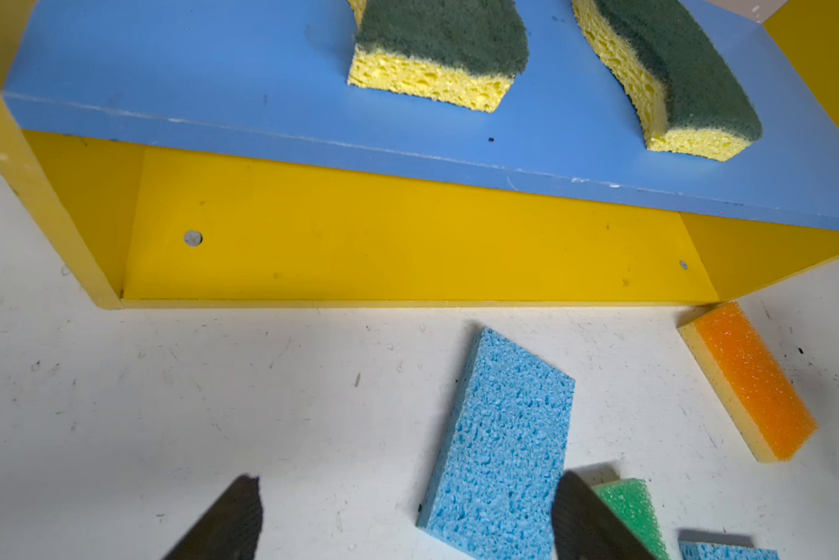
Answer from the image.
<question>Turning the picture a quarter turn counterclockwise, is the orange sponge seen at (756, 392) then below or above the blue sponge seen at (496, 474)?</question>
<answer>above</answer>
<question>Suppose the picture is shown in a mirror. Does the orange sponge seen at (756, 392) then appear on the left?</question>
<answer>yes</answer>
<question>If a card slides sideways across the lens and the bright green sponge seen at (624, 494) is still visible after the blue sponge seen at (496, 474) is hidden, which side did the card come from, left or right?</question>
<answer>left</answer>
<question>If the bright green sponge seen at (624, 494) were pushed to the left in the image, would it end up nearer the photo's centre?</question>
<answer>yes</answer>
